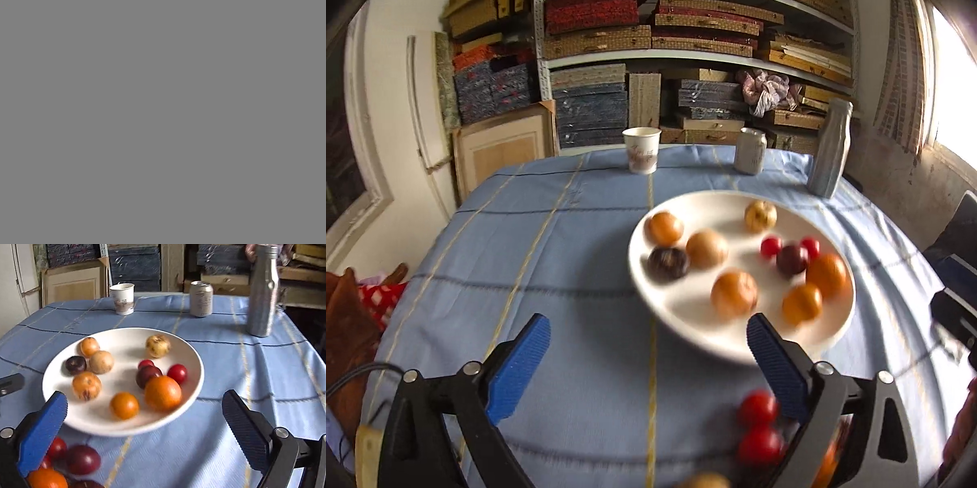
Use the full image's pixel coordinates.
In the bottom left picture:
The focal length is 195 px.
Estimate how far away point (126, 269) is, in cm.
140.2
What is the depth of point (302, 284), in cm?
100.7
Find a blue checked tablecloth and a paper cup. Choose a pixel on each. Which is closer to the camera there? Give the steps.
Blue checked tablecloth: pixel (212, 448), depth: about 19.1 cm
Paper cup: pixel (122, 299), depth: about 55.0 cm
Depths: 19.1 < 55.0
Closer to the camera: blue checked tablecloth
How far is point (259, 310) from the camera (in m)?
0.381
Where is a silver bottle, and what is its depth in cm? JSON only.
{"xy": [263, 290], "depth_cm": 35.7}
